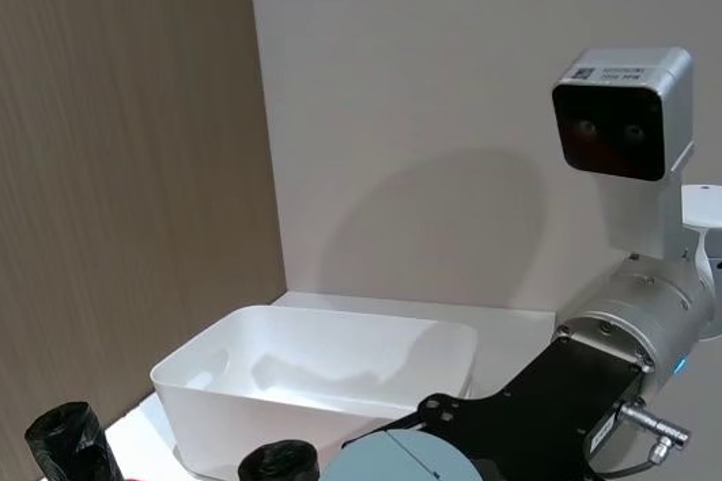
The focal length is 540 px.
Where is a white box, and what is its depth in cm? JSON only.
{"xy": [271, 374], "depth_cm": 68.1}
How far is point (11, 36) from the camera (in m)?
0.486
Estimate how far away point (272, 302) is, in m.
0.977
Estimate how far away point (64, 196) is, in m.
0.555
